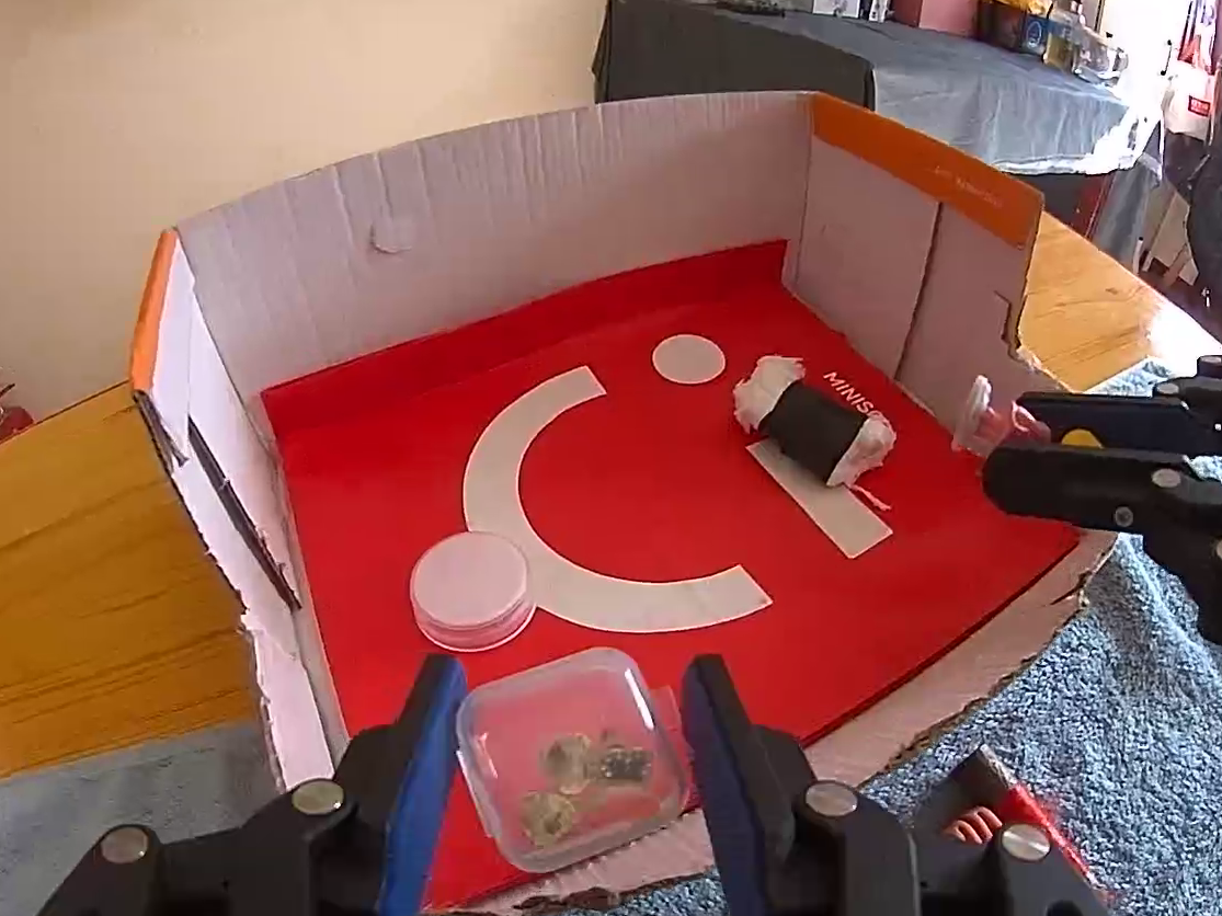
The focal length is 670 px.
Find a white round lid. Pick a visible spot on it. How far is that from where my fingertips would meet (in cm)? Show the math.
Where the fingertips would meet: pixel (571, 672), depth ~ 13.1 cm
White round lid: pixel (472, 593), depth ~ 20.2 cm
Ahead = object depth - fingertip depth = 20.2 - 13.1 = 7.1 cm
Right of the fingertips ~ -3.0 cm
Down from the fingertips ~ -0.6 cm
Straight-line distance = sqrt(ahead**2 + right**2 + down**2) = sqrt(7.1**2 + (-3.0)**2 + (-0.6)**2) = 7.7 cm
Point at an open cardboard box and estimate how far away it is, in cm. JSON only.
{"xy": [486, 226], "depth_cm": 24.8}
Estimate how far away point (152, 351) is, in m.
0.133
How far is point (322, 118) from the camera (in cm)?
98.2
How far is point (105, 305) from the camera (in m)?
1.002
